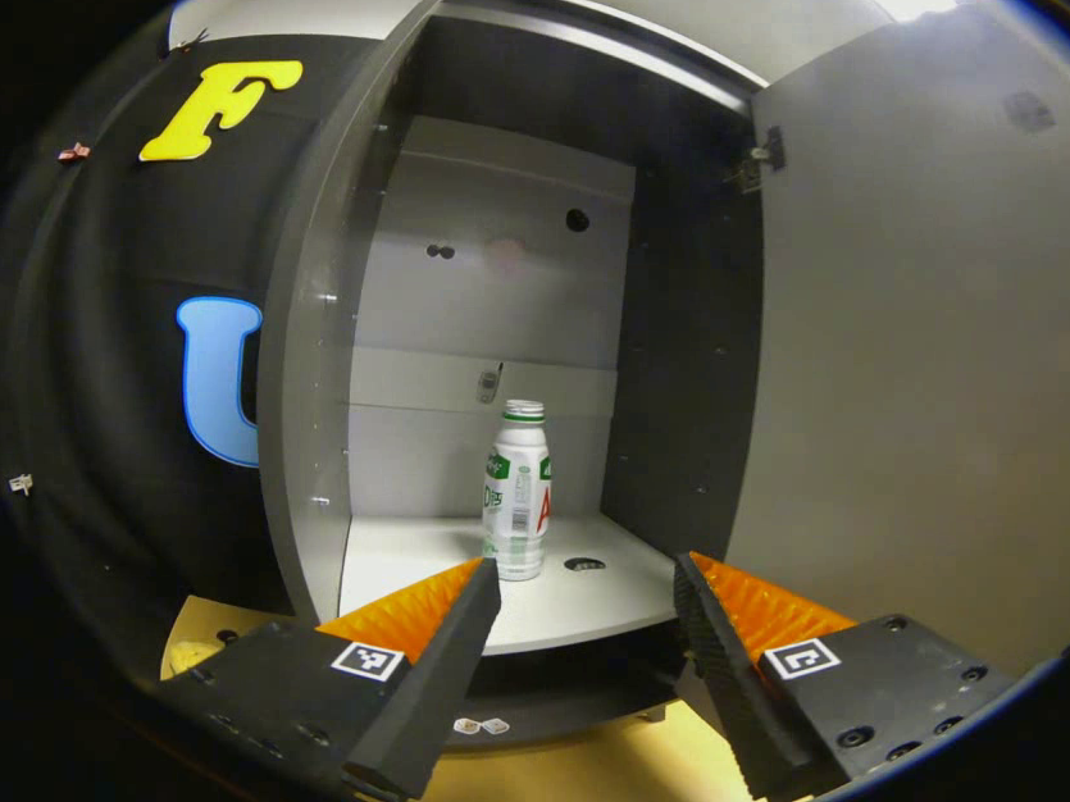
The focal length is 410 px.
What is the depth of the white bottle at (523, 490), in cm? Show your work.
Real size ≈ 6.0 cm
Edge pixels: (487, 489), (550, 492)
Size in the image = √((550 − 487)² + (492 − 489)²) = 63 px
Distance from the camera = focal length × real size ÷ size in the image = 410 × 6.0 ÷ 63 = 39.0 cm
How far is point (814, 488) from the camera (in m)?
0.271
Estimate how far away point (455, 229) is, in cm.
48.9
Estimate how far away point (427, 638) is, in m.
0.083
